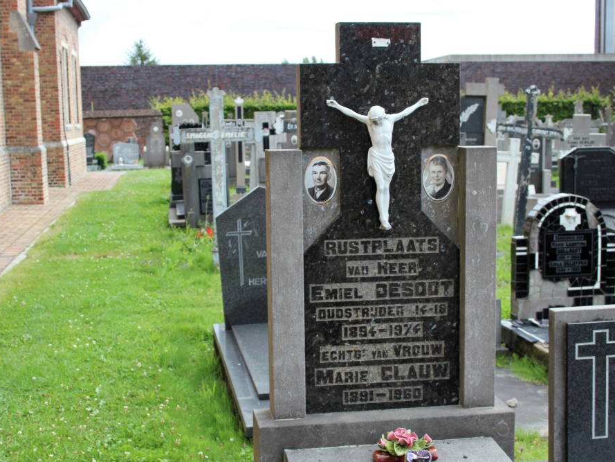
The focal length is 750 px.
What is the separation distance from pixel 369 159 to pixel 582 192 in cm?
744

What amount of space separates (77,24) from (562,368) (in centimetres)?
2414

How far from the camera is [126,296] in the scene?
327 inches

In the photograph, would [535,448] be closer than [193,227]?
Yes

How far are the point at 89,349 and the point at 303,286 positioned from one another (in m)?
3.27

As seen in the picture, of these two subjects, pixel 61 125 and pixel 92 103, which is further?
pixel 92 103

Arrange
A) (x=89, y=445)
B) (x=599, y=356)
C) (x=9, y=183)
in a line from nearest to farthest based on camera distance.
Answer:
1. (x=599, y=356)
2. (x=89, y=445)
3. (x=9, y=183)

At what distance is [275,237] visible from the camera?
12.4 feet

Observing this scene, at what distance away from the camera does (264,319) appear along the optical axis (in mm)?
6741

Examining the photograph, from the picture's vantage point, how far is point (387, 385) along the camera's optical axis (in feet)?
13.0

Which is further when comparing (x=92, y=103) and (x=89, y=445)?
(x=92, y=103)

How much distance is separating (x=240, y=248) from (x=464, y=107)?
23.8ft

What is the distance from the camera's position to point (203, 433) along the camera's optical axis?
16.1ft

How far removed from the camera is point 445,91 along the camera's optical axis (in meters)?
3.94

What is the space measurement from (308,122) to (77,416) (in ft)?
8.77

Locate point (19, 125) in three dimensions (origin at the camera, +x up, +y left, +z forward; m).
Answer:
(2.19, 5.94, 15.60)

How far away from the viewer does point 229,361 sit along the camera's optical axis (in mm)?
5873

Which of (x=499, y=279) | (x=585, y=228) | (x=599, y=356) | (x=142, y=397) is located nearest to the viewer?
(x=599, y=356)

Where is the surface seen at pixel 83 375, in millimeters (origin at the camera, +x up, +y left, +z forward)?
(-1112, 1732, 5832)

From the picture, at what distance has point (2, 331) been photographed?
687 cm

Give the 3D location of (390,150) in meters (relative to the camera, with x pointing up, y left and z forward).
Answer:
(0.41, -0.43, 3.86)

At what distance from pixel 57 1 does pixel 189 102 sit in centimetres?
1321

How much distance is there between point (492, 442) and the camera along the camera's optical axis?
3.81 metres
